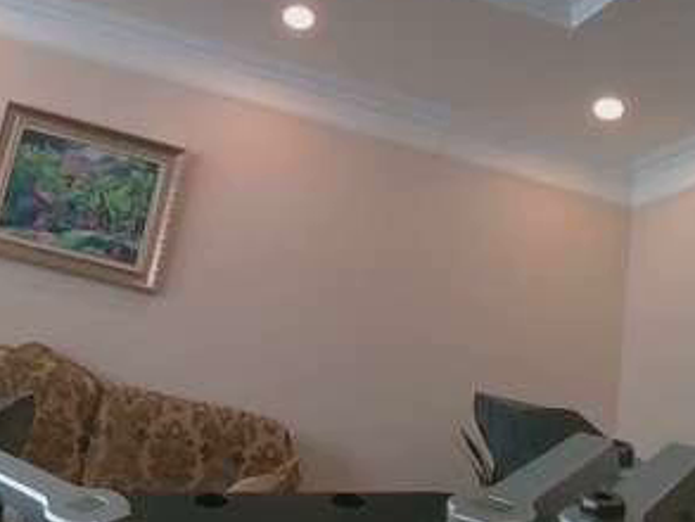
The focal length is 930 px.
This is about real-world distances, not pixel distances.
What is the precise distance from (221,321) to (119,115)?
986 mm

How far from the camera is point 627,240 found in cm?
466.6

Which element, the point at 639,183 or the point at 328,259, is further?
the point at 639,183

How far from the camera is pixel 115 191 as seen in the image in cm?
380.1

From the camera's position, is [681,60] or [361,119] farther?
[361,119]

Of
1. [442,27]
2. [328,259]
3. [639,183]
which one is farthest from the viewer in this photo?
[639,183]

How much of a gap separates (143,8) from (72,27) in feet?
1.07

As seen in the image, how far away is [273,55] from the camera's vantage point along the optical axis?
4.12 m

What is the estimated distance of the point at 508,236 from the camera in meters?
4.43

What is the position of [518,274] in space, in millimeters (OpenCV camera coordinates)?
(764, 53, 4414)

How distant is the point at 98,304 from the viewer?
3.71 m

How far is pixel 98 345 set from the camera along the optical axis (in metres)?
3.68

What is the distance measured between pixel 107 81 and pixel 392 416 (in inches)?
74.10

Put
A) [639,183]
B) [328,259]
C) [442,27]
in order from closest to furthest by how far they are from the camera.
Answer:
[442,27], [328,259], [639,183]

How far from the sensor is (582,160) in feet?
15.23

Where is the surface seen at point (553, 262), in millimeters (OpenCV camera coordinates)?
(939, -2, 4493)

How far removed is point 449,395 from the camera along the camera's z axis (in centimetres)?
417.3

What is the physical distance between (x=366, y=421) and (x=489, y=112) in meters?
1.52

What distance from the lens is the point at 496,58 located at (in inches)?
151.74

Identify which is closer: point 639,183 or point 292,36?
point 292,36

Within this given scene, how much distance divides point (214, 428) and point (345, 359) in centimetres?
76.8

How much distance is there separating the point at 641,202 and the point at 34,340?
2907mm

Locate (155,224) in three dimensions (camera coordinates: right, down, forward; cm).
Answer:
(-80.8, -15.5, 383.8)
